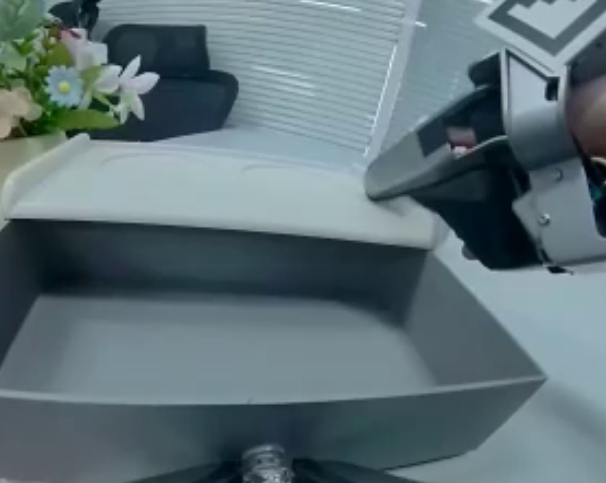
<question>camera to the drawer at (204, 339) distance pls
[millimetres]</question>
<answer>Maybe 162 mm.</answer>
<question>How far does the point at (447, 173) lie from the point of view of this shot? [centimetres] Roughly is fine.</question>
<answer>I'd estimate 20 cm.</answer>
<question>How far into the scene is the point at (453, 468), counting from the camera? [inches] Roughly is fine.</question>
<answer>The depth is 5 in.</answer>
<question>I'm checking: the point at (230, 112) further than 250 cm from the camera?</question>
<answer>No.</answer>
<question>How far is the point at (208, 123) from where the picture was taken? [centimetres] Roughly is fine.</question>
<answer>Depth: 92 cm.</answer>
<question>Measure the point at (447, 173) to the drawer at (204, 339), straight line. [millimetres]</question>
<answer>~169 mm</answer>
